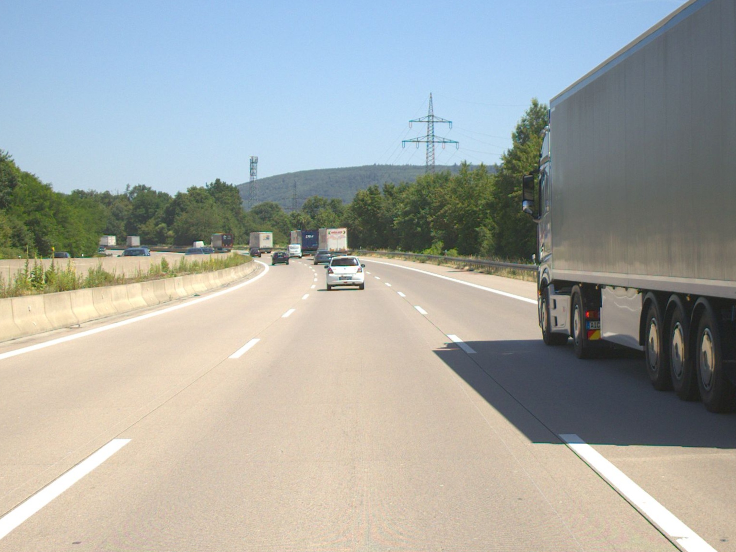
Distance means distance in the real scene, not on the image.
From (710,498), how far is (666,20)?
28.1 feet

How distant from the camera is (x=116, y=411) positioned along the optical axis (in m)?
16.2

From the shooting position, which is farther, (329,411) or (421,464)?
(329,411)

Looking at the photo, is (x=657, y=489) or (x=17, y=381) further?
(x=17, y=381)

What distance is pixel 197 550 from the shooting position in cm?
836

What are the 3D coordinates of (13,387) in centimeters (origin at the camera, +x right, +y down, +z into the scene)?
(-423, 132, 1964)

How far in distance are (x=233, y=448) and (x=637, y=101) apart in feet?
28.2

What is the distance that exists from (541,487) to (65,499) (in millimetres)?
2992

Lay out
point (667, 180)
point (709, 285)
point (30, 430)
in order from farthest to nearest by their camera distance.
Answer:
point (667, 180)
point (709, 285)
point (30, 430)

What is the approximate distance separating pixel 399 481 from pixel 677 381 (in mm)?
8657

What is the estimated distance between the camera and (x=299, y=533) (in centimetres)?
888

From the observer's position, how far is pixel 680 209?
671 inches

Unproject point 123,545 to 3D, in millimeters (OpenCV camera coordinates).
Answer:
(-1266, 1389, 8532)

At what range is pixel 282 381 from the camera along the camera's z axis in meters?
19.8

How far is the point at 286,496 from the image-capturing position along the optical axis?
10.2 meters

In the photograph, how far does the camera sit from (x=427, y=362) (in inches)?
891

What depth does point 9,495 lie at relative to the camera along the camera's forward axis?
10.4 metres

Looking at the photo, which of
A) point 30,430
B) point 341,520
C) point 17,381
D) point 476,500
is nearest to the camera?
point 341,520

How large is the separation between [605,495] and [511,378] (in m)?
9.18

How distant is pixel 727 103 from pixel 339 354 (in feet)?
36.0

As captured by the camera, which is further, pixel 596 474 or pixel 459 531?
pixel 596 474

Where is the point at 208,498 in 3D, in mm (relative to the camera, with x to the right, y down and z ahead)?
(-991, 1371, 10203)

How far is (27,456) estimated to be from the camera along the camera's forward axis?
1265 centimetres
